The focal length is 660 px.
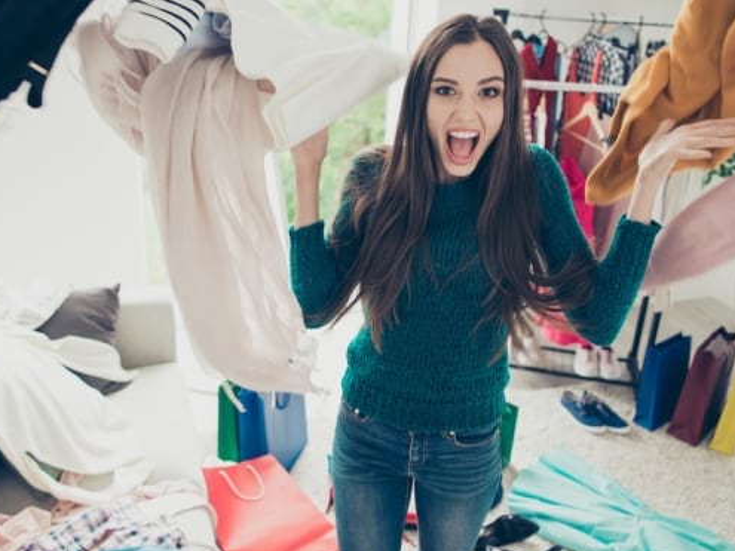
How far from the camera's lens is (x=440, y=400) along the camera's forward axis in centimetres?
114

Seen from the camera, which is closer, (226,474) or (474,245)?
(474,245)

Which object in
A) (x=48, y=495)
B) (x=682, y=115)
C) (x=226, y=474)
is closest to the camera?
(x=682, y=115)

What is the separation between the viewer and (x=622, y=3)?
3092mm

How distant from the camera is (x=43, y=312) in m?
2.04

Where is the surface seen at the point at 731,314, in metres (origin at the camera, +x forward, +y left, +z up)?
(3.55, -1.86, -0.19)

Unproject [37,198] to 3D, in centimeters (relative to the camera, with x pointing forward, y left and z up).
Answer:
(257, 133, 31)

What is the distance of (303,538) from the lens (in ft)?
6.16

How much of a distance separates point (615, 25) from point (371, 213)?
240 centimetres

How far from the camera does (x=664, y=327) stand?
3.41 meters

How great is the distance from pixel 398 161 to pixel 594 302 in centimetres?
39

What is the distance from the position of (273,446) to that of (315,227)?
138 centimetres

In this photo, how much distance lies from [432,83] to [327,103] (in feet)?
0.75

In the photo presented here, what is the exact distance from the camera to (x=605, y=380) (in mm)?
2873

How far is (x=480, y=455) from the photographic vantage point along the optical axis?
1.19 metres

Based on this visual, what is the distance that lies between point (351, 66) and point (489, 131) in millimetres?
274

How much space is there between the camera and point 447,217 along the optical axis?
1125mm

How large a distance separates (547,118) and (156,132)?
6.72 feet

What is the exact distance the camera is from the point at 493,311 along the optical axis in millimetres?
1135

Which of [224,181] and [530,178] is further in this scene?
[530,178]

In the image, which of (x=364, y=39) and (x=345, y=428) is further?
(x=345, y=428)

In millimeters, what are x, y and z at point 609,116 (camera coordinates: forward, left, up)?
(2583, -922, 610)

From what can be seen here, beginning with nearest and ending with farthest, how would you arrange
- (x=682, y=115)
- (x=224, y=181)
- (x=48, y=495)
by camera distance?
(x=224, y=181)
(x=682, y=115)
(x=48, y=495)
